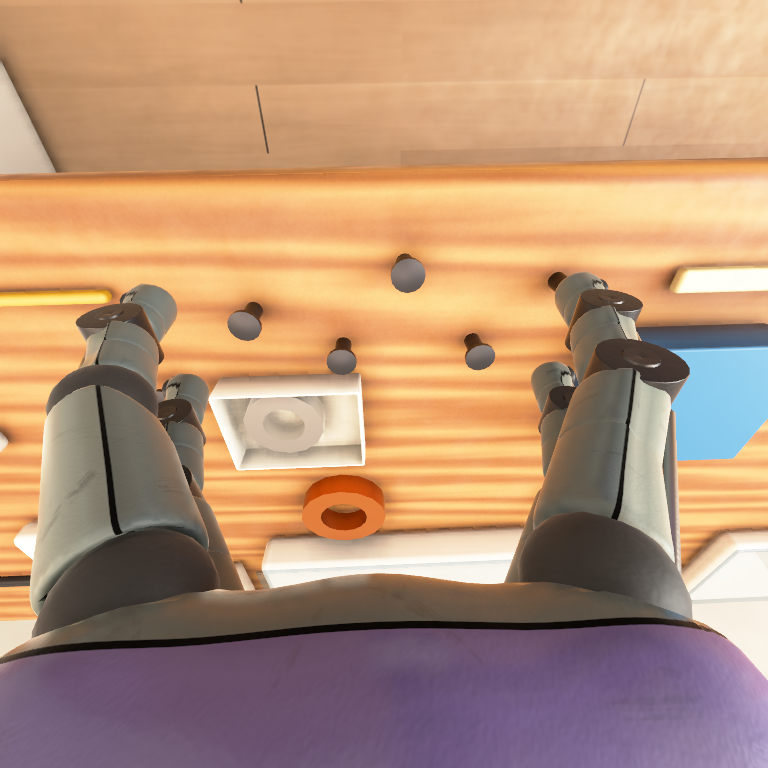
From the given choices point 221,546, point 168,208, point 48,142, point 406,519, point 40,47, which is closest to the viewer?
point 221,546

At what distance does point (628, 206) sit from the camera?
28.7 centimetres

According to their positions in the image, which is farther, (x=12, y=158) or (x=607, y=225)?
(x=12, y=158)

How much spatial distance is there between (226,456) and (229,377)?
0.423 ft

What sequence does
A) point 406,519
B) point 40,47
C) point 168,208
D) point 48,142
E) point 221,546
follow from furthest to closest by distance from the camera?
point 48,142 > point 40,47 > point 406,519 > point 168,208 > point 221,546

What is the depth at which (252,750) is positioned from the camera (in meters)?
0.02

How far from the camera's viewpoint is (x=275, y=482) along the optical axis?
0.48 metres

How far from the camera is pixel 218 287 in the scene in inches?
12.40

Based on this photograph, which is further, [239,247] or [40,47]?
[40,47]

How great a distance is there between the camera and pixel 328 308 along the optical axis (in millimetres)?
331

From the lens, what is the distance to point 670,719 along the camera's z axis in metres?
0.03

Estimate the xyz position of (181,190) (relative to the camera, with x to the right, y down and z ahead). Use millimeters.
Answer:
(-156, -149, 270)

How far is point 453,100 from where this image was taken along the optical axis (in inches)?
32.69

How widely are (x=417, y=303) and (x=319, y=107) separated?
784 millimetres

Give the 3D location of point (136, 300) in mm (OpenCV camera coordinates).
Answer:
(-76, -26, 107)

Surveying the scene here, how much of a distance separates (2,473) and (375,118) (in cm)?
97.1

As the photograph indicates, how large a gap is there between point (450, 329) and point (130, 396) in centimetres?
30.5

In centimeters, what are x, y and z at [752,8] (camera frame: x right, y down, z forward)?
(79.3, -80.8, 75.6)

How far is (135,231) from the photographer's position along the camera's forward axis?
0.934 ft

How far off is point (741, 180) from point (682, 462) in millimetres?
364

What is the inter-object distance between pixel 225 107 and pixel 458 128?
0.56 m

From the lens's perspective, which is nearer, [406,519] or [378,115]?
[406,519]

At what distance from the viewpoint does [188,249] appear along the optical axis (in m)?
0.29
